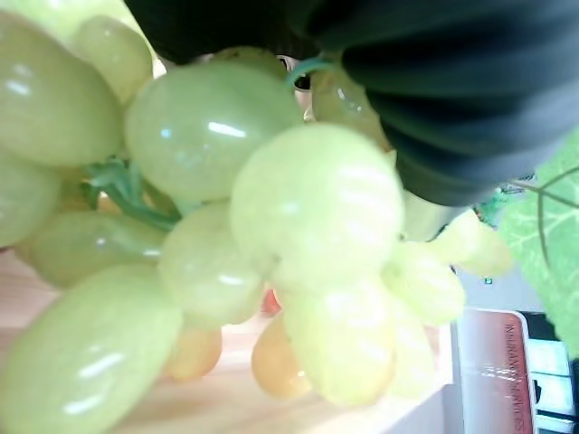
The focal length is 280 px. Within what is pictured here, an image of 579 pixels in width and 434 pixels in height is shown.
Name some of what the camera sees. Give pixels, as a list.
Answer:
- green grapes [270, 226]

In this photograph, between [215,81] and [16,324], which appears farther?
[16,324]

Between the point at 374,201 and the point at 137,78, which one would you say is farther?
the point at 137,78

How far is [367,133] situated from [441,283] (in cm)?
5.8

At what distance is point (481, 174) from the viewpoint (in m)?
0.061

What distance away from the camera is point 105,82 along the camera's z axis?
0.225 ft

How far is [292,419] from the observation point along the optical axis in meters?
0.104

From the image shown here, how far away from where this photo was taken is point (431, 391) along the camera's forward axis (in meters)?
0.095

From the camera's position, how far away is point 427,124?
54 millimetres

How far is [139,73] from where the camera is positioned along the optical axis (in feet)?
0.275

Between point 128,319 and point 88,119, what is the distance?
1.76 inches

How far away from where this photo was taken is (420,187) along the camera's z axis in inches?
2.91

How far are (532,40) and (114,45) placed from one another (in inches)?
3.92

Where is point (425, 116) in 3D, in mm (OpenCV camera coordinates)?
(24, -22, 53)

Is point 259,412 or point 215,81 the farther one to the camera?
point 259,412

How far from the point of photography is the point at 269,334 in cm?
9.5

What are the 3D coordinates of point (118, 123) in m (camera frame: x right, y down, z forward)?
(-0.043, -0.027, 0.070)
